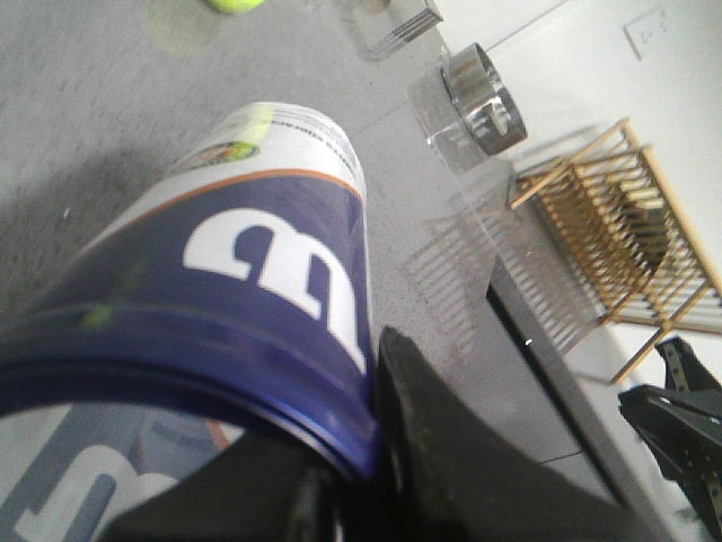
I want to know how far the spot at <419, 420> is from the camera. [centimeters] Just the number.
8.2
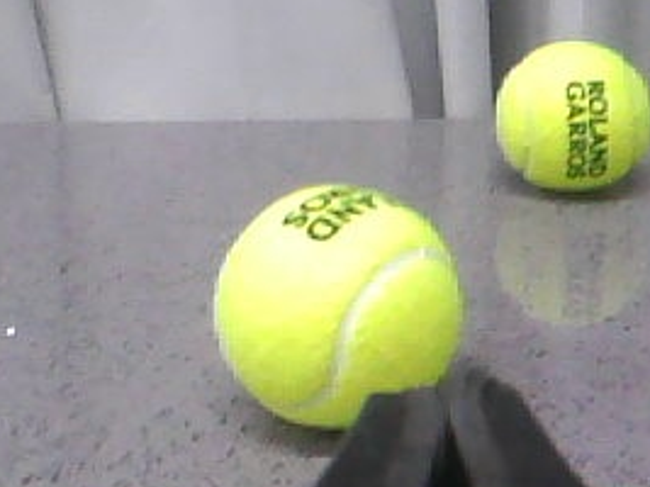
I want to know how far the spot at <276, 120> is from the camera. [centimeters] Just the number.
67.6
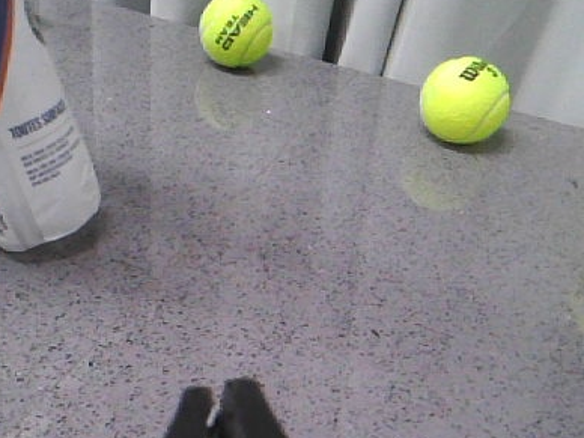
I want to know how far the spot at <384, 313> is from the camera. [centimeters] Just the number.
42.3
